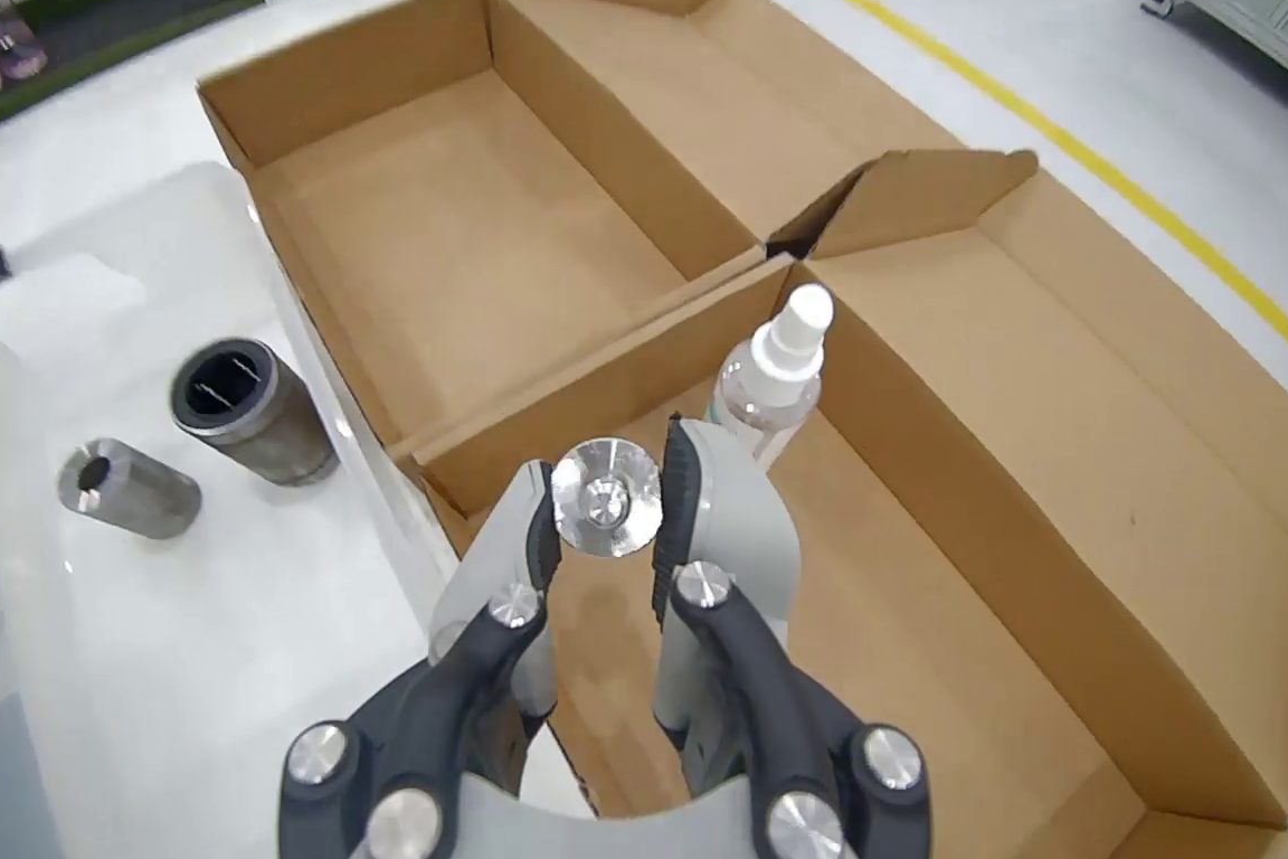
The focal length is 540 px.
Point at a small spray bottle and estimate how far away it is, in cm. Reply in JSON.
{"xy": [774, 376], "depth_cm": 18.7}
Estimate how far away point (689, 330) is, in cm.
26.5
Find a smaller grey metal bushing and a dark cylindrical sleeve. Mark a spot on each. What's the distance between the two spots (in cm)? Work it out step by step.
Smaller grey metal bushing: pixel (130, 493), depth ≈ 24.4 cm
Dark cylindrical sleeve: pixel (247, 417), depth ≈ 23.0 cm
Offset across the image ≈ 7.8 cm
Depth offset = 24.4 - 23.0 = 1.4 cm
Straight-line distance = √(offset across the image² + depth offset²) = √(7.8² + 1.4²) = 7.9 cm
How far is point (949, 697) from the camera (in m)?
0.254
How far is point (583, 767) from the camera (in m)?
0.207
